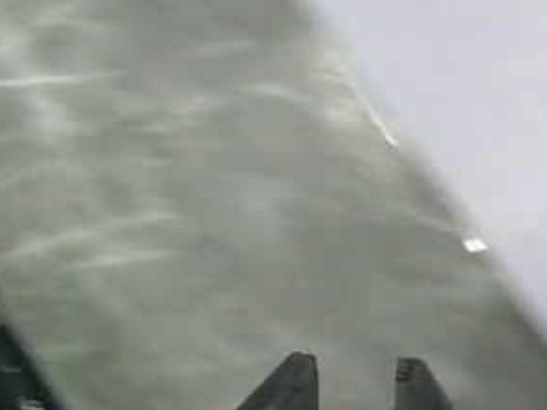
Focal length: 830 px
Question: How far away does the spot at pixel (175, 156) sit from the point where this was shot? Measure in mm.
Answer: About 210 mm.

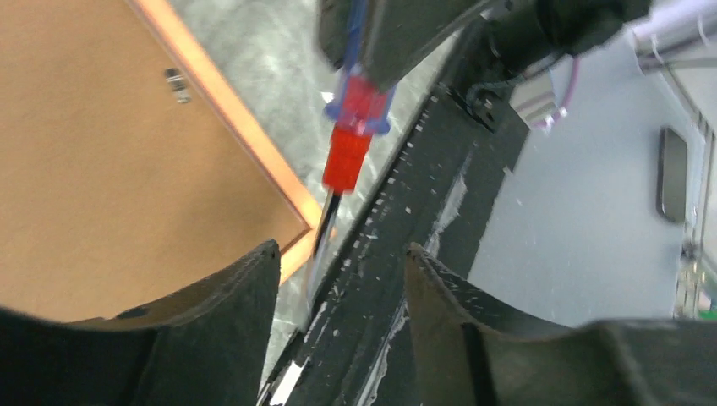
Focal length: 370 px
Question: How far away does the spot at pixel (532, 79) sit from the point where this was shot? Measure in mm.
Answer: About 411 mm.

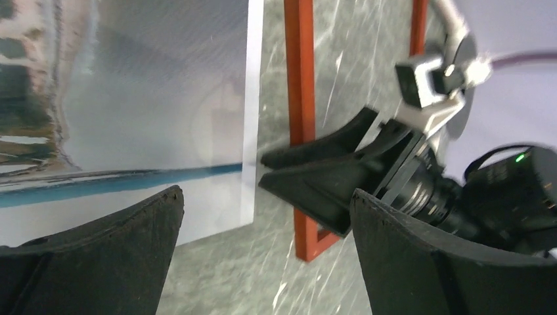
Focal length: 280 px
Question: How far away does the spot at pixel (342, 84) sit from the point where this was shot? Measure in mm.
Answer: About 366 mm.

